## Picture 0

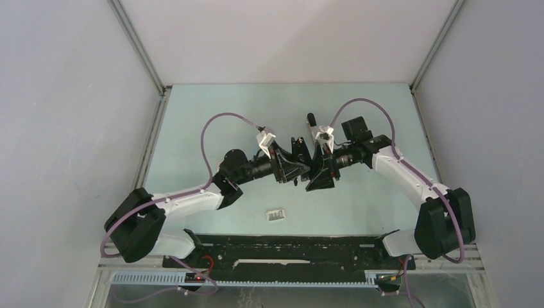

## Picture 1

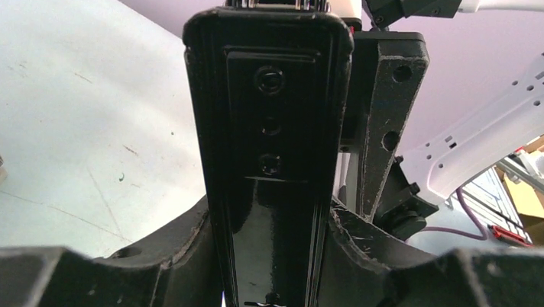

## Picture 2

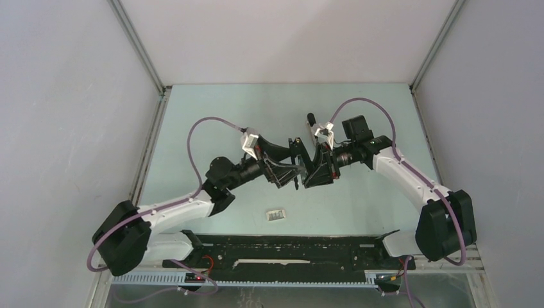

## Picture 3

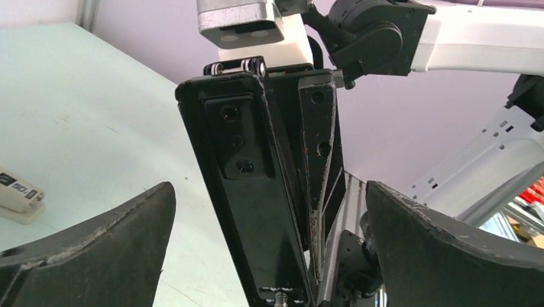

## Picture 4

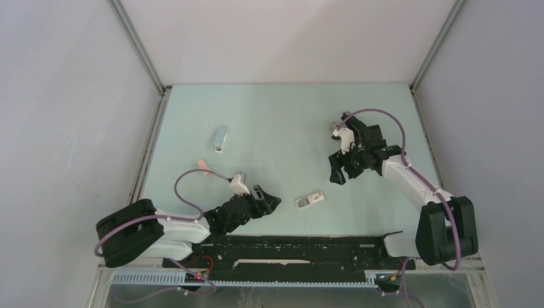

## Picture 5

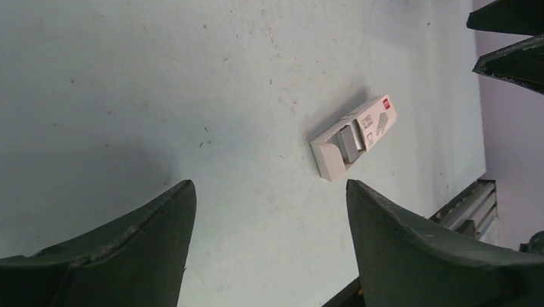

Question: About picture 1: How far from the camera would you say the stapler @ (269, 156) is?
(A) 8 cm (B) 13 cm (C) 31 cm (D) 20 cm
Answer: A

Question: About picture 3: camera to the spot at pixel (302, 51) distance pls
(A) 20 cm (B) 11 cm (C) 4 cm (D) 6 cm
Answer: A

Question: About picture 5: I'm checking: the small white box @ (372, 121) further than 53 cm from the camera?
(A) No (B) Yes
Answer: A

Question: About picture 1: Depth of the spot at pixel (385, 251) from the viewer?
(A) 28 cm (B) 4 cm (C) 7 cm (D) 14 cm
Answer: C

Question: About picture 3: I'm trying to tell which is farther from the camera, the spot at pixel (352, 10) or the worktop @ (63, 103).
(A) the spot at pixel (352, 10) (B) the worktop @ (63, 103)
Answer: B

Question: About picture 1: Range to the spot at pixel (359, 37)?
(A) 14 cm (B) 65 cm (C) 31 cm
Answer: A

